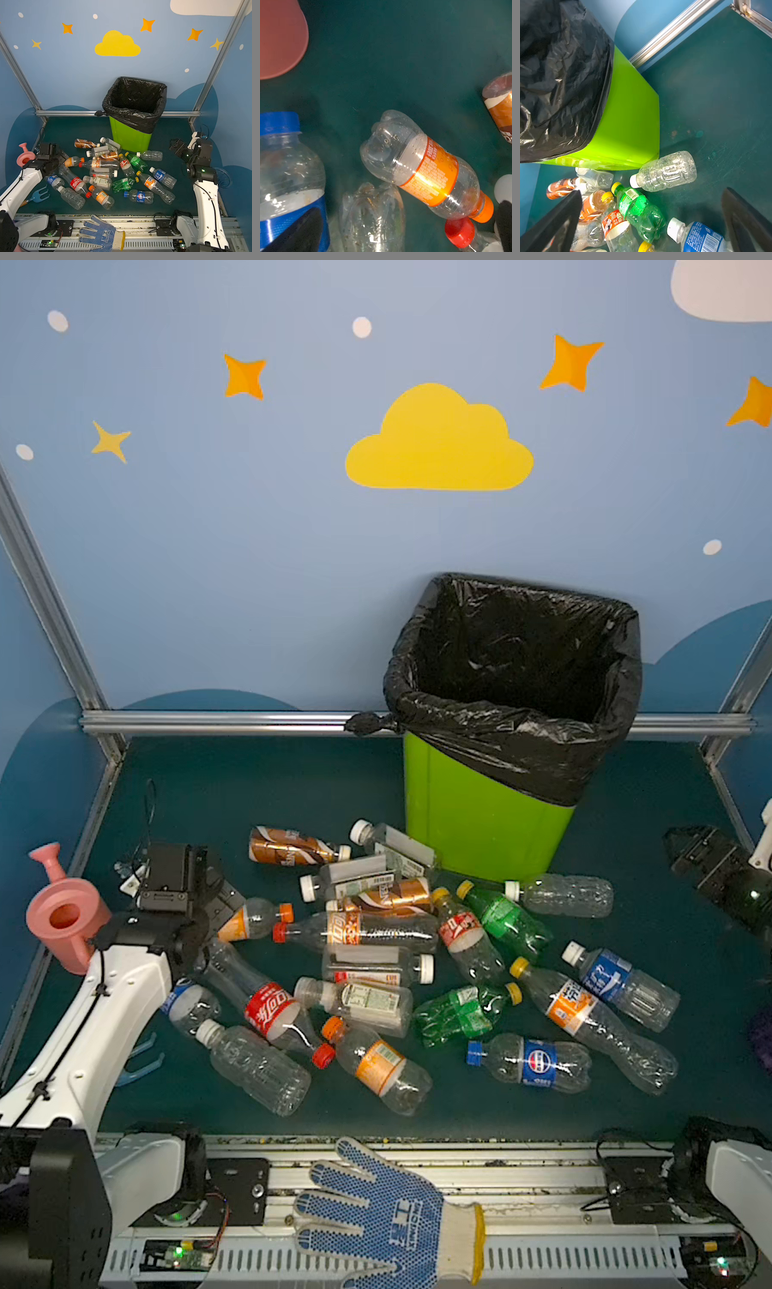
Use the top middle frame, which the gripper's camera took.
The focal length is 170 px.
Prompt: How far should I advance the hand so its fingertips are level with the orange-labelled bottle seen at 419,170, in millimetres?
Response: approximately 57 millimetres

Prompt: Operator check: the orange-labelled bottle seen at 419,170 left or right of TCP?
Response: right

